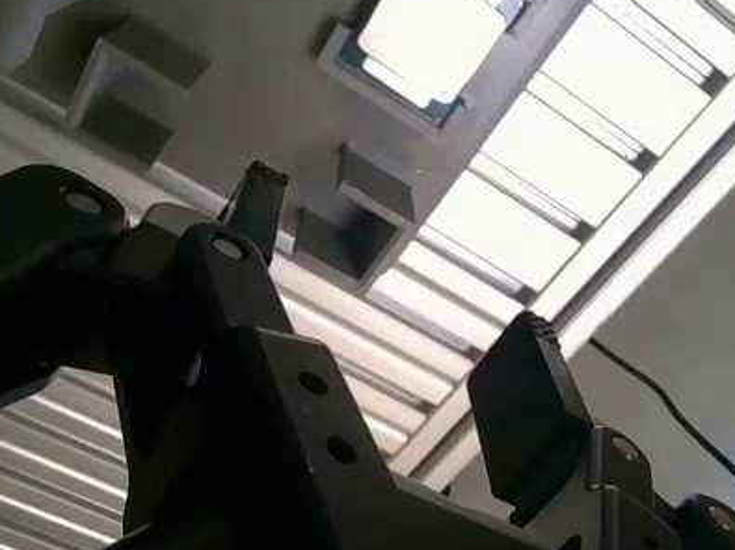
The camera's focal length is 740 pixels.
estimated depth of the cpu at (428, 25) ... 26 centimetres.
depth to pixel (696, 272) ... 129 centimetres.
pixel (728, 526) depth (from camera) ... 11 centimetres.
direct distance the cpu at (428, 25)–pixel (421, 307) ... 13 centimetres.
